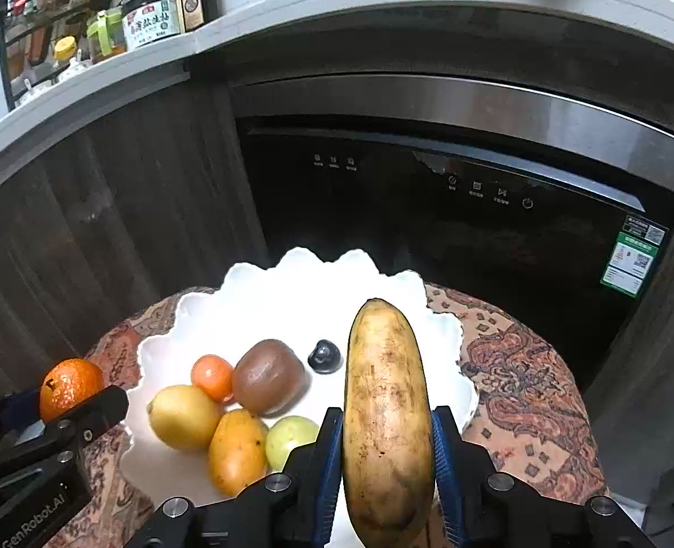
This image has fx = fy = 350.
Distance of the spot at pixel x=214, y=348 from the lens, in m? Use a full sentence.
In this image, the depth of the spot at pixel x=214, y=348 is roughly 0.324 m.
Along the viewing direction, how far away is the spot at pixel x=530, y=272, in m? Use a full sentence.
Looking through the camera, the spot at pixel x=530, y=272 is about 0.345 m away.
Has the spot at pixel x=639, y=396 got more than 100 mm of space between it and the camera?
Yes
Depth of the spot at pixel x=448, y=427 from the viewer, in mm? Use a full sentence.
The depth of the spot at pixel x=448, y=427 is 95 mm.
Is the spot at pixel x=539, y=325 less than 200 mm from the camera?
No
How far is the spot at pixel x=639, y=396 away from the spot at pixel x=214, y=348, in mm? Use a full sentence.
The spot at pixel x=639, y=396 and the spot at pixel x=214, y=348 are 522 mm apart.
